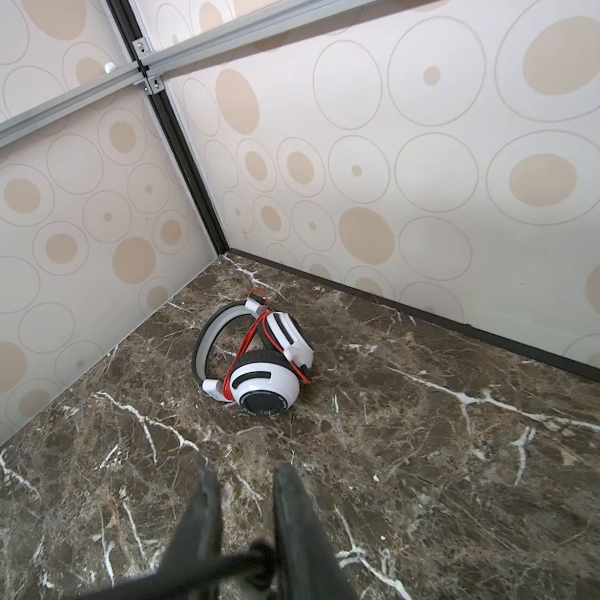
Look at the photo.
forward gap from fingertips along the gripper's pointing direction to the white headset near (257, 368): 12 in
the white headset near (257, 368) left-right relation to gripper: Right
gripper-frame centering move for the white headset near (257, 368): Right 1 in, down 8 in
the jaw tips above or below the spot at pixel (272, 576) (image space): Above
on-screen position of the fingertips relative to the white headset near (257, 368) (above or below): Below
